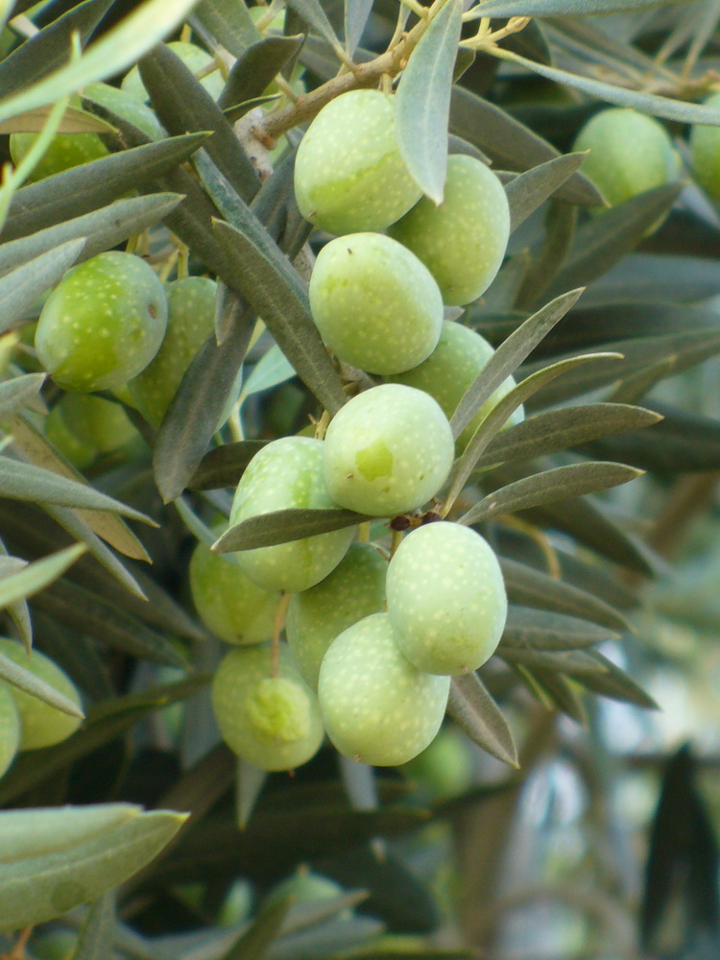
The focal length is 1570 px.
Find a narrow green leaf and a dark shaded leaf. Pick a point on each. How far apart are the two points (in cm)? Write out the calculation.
Narrow green leaf: at (199, 407), depth ≈ 25.1 cm
Dark shaded leaf: at (281, 309), depth ≈ 24.1 cm
Offset across the image ≈ 2.0 cm
Depth offset = 25.1 - 24.1 = 1.0 cm
Straight-line distance = sqrt(offset across the image^2 + depth offset^2) = sqrt(2.0^2 + 1.0^2) = 2.2 cm
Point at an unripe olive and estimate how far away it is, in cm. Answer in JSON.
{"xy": [288, 491], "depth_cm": 22.7}
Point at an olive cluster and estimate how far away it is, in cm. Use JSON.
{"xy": [369, 469], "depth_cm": 21.6}
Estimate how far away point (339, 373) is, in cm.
25.0
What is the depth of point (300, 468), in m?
0.230
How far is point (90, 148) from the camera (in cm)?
25.8
